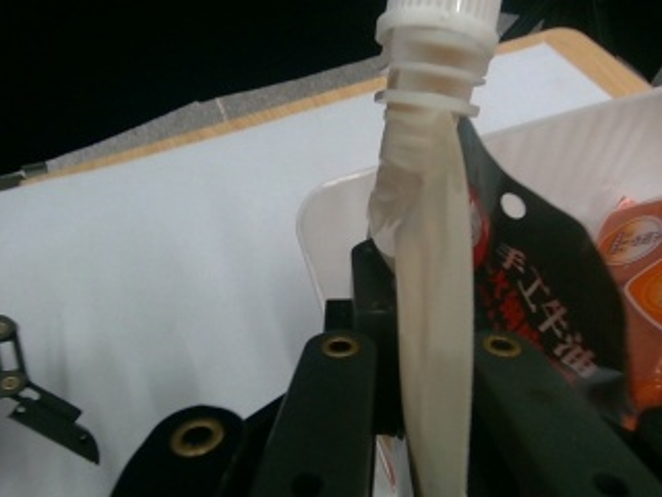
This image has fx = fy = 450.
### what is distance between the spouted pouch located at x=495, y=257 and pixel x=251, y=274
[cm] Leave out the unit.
18.1

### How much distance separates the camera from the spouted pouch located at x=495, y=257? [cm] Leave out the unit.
14.3

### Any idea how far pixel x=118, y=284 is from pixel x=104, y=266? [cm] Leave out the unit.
2.0

